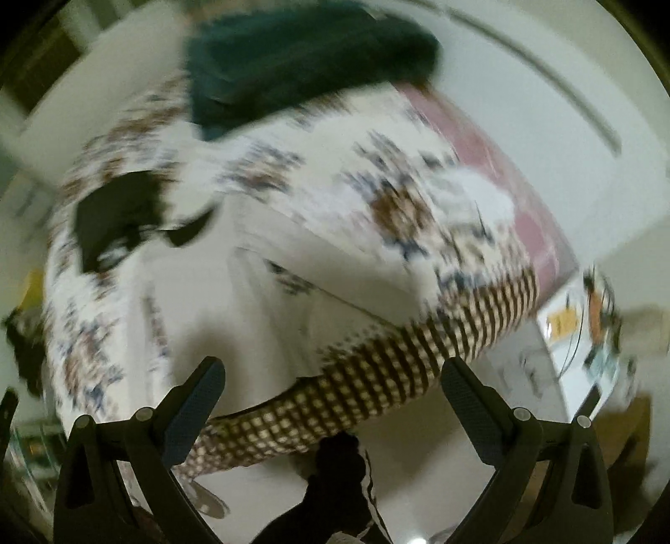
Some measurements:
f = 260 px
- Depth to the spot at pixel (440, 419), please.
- 93.1cm
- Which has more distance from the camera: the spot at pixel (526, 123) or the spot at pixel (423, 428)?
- the spot at pixel (423, 428)
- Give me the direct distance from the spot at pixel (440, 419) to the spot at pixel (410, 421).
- 14.5cm
